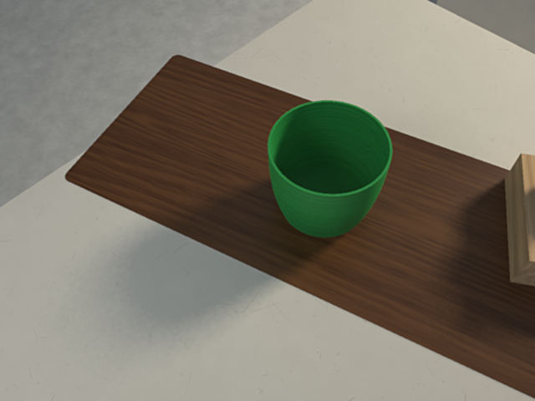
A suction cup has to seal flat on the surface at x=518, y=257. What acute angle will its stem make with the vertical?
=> 90 degrees
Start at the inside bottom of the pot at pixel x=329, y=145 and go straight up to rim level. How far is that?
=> 9.2 cm
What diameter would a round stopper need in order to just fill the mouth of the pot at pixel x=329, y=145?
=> 11.6 cm
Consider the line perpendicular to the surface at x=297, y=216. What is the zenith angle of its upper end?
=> 82 degrees
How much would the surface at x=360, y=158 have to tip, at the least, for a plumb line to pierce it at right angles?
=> 81 degrees
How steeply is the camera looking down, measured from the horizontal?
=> 56 degrees
